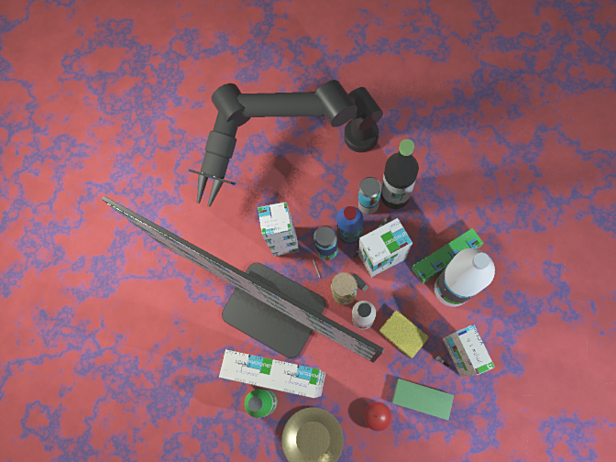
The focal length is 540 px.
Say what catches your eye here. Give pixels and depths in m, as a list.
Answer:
- can (325,242): 1.239 m
- bottle (464,277): 1.072 m

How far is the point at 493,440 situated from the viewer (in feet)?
3.996

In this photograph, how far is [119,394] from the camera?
4.300ft

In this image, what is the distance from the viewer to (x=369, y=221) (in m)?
1.384

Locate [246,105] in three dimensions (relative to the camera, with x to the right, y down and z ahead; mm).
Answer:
(-141, -286, 1233)

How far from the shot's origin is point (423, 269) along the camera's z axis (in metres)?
1.299

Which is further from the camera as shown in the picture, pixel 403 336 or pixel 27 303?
pixel 27 303

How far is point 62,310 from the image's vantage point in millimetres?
1380

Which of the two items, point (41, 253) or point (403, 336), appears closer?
point (403, 336)

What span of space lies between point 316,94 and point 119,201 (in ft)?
2.051

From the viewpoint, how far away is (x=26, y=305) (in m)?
1.391

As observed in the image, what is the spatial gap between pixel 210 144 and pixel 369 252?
0.442 metres

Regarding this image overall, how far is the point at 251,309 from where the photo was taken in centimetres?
133.4

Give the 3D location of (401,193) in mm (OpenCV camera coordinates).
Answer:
(222, -88, 1277)

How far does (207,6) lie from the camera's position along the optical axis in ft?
5.272

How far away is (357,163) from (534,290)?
546 millimetres

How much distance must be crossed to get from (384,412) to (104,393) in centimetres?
67.1

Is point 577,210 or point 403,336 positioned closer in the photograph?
point 403,336
